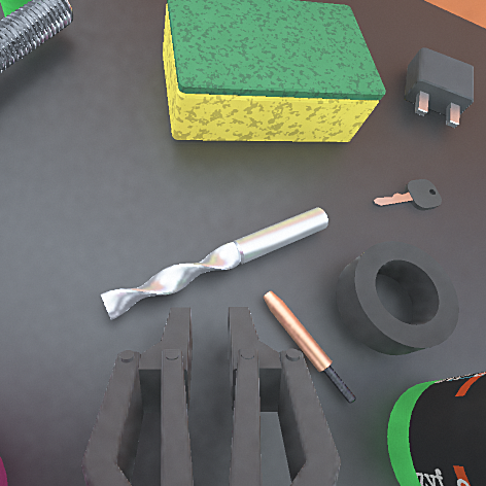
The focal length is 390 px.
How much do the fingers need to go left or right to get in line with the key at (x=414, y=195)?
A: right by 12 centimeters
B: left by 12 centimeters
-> A
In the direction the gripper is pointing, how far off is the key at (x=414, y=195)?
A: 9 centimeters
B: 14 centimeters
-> A
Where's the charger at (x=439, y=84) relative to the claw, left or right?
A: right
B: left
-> A
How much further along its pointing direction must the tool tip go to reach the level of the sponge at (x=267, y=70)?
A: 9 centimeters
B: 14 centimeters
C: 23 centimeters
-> A
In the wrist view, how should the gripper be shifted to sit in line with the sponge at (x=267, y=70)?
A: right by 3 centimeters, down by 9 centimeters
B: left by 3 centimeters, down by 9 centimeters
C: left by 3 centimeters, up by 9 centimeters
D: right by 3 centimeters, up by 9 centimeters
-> D
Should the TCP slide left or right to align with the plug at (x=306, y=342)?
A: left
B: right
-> B
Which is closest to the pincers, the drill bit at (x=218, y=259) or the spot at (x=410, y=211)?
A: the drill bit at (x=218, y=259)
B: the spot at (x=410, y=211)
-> A
